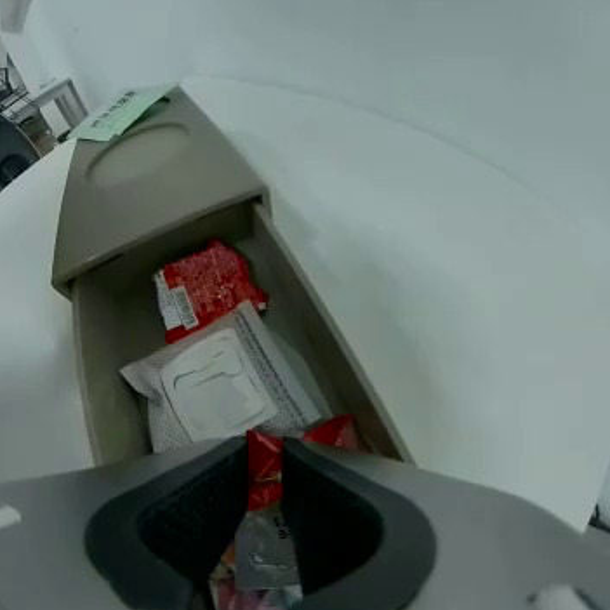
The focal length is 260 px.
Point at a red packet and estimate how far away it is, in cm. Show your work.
Location: (205, 285)
Opposite edges: (159, 304), (250, 269)
Apparent size = sqrt((250 - 159)**2 + (304 - 269)**2) = 97 px
Real size ~ 5.7 cm
Distance = focal length * real size / apparent size = 260 * 5.7 / 97 = 15.3 cm
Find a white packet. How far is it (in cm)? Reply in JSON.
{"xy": [214, 377], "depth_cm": 12.5}
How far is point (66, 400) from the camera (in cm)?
14.8
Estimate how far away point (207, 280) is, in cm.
15.0
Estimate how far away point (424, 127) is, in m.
0.253
